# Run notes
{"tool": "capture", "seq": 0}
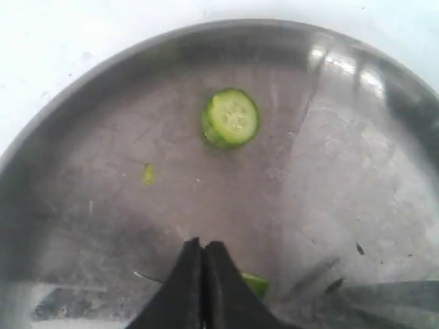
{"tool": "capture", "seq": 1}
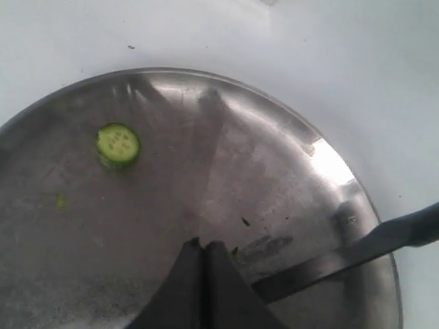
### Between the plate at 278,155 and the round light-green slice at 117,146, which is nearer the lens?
the round light-green slice

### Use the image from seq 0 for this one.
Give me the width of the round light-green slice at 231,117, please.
2.7cm

